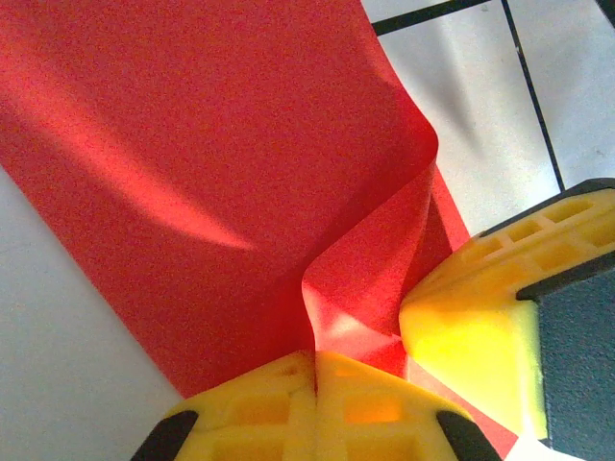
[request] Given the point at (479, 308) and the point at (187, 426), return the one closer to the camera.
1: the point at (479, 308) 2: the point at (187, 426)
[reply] 2
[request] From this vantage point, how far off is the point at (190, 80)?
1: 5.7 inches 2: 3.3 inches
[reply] 2
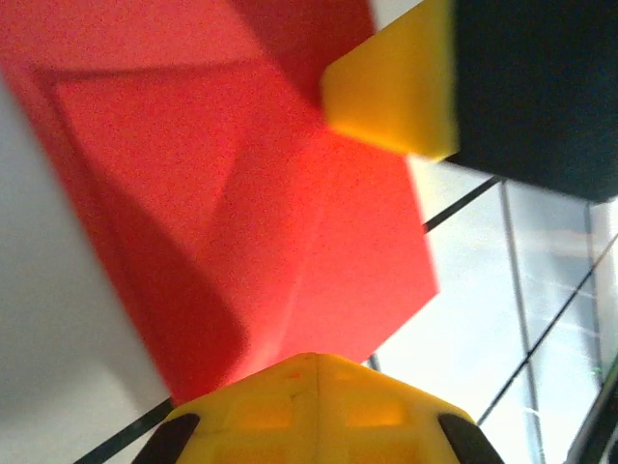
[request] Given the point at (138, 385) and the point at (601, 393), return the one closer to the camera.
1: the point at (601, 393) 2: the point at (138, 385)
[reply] 2
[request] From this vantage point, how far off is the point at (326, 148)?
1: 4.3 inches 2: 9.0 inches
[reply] 1
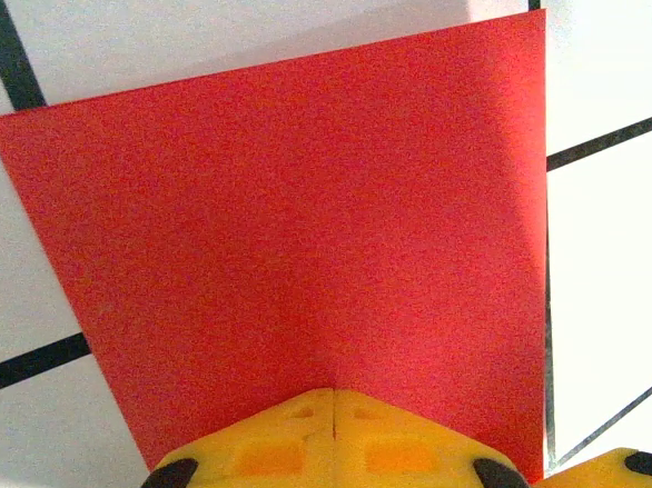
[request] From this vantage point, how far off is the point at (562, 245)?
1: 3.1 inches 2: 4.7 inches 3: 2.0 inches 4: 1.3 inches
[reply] 2
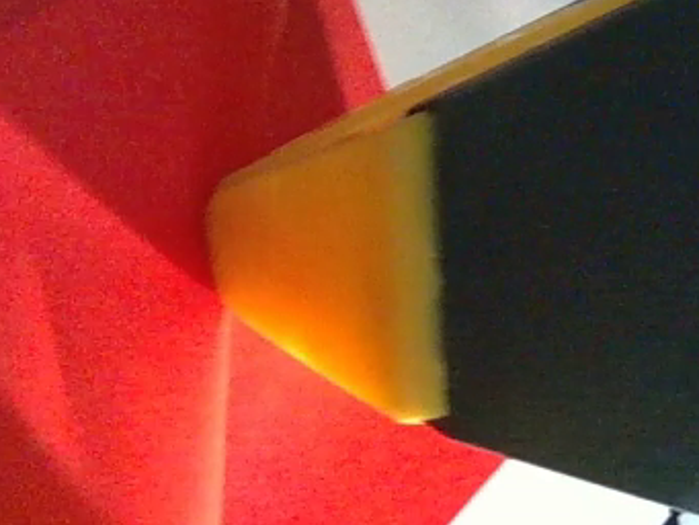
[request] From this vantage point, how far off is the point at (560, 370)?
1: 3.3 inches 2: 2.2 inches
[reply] 1
